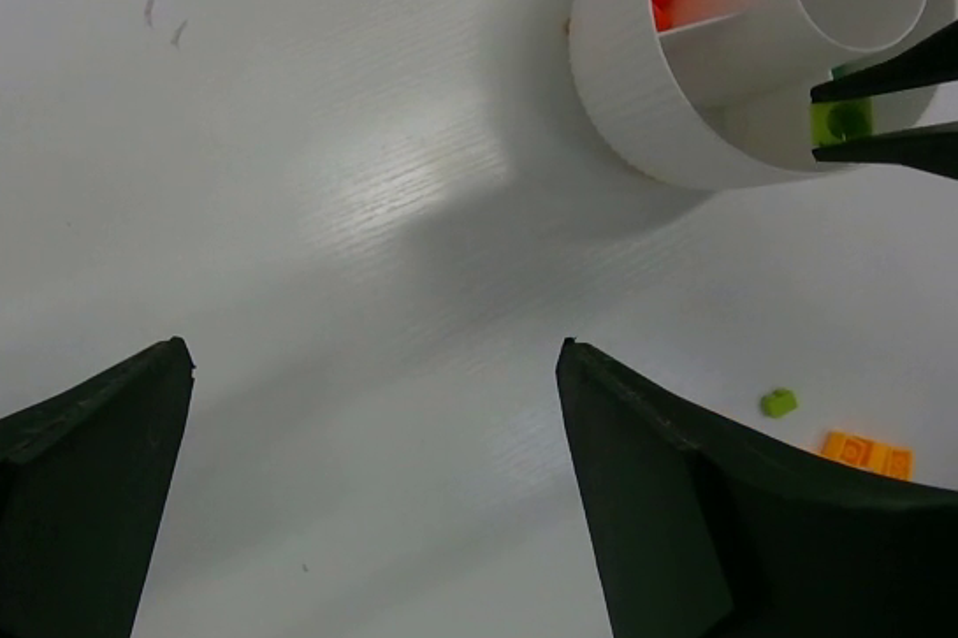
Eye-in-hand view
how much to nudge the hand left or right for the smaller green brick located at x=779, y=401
Roughly 21.8 cm to the right for the smaller green brick located at x=779, y=401.

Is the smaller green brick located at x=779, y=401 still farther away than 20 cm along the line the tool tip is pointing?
no

